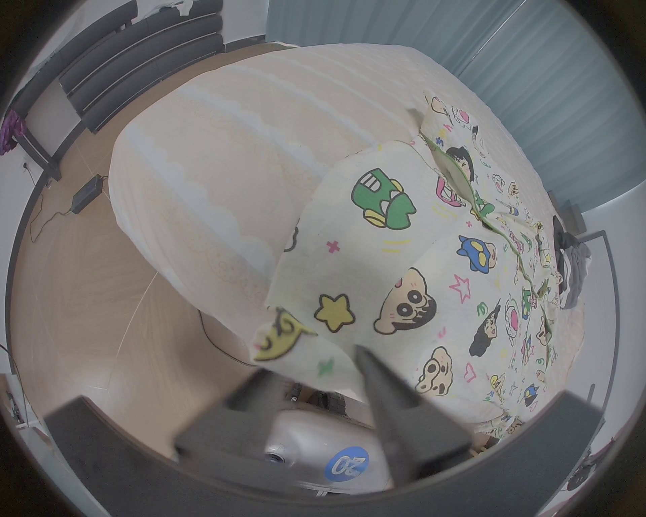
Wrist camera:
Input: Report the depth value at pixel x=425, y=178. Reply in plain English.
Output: Somewhere near 138 mm.
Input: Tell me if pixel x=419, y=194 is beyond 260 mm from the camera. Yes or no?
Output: No.
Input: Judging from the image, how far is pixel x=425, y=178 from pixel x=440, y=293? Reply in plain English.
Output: Just about 111 mm.
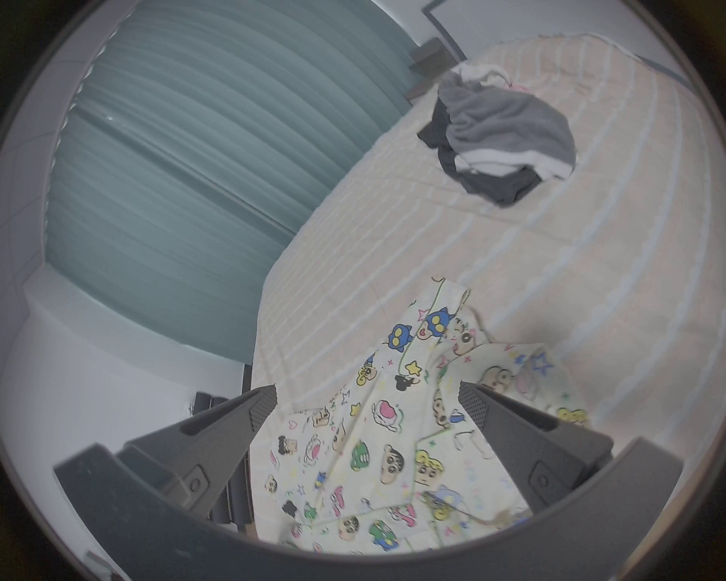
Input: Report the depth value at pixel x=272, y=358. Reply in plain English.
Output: Somewhere near 636 mm.
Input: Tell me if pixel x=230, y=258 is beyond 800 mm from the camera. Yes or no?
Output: Yes.
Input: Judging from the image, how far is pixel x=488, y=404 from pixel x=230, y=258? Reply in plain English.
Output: Just about 1699 mm.
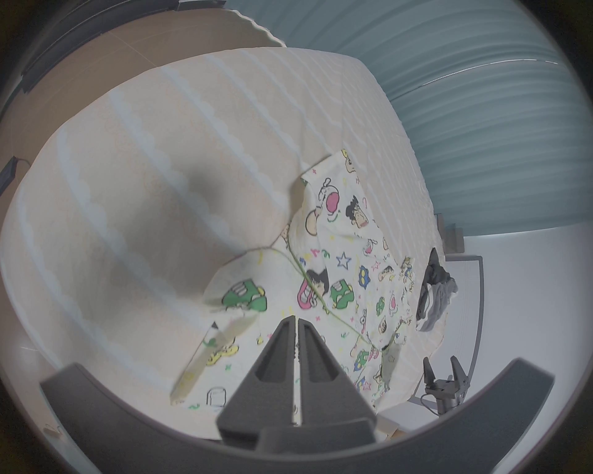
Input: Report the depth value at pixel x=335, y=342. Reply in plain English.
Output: Somewhere near 218 mm.
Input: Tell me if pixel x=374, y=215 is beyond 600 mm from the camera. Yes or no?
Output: No.
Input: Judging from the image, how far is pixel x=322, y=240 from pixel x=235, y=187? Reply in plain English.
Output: Just about 126 mm.
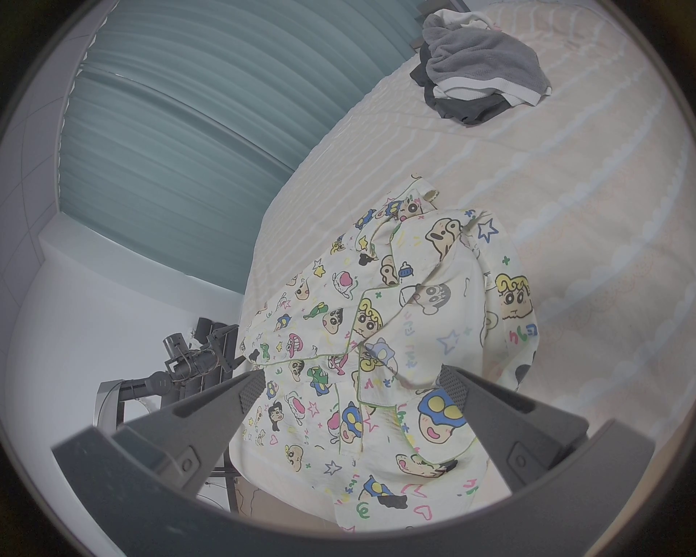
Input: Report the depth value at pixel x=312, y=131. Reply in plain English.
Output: Somewhere near 1099 mm.
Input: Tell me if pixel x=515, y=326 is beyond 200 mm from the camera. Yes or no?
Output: No.
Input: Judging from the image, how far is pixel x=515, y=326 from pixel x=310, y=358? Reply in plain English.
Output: Just about 274 mm.
